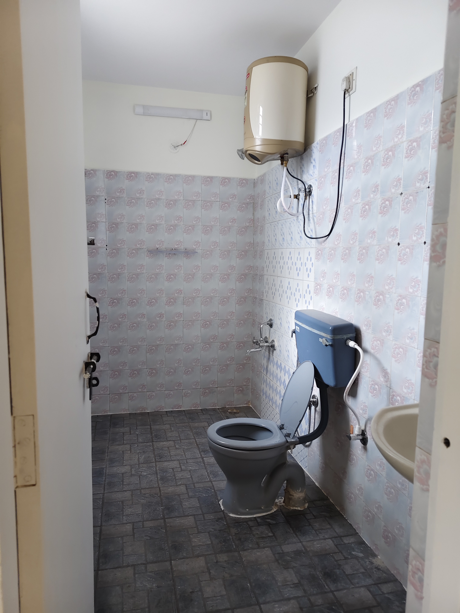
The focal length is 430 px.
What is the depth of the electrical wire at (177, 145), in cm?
341.3
